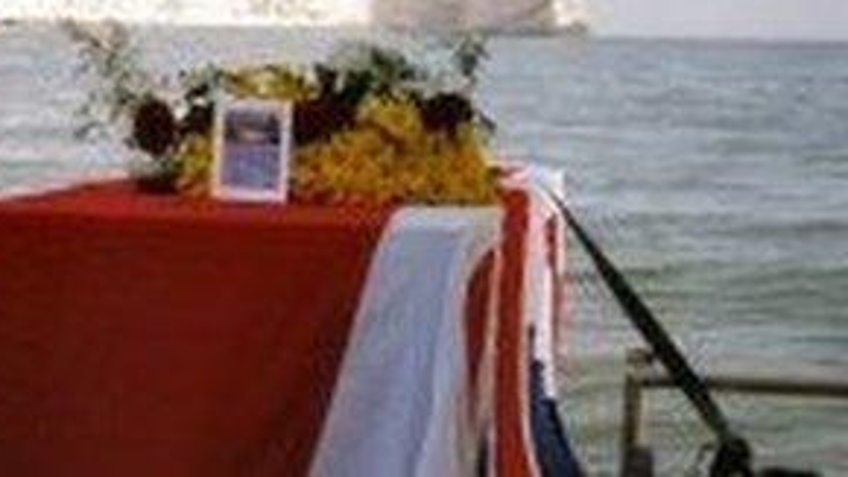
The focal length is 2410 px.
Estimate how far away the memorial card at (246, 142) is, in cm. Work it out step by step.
Edge pixels: (251, 97), (251, 202)
Actual span ≈ 20.0 cm
Span in pixels = 202 − 97 = 105 px
Depth = focal length × actual span ÷ span in pixels = 2410 × 20.0 ÷ 105 = 459.0 cm
